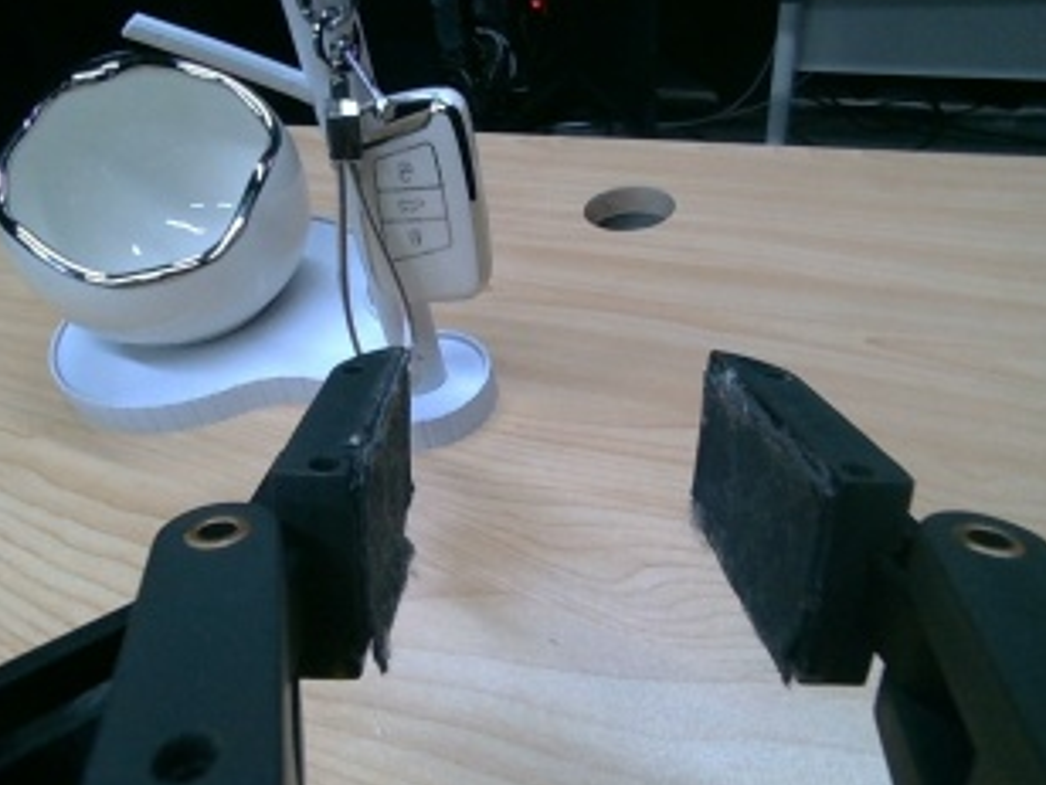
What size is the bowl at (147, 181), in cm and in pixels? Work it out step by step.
True size ~ 13.2 cm
Edge pixels: (47, 95), (261, 309)
Size in the image = sqrt((261 - 47)**2 + (309 - 95)**2) = 303 px
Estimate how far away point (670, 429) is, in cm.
28.0
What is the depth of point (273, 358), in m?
0.334
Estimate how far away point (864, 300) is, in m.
0.319
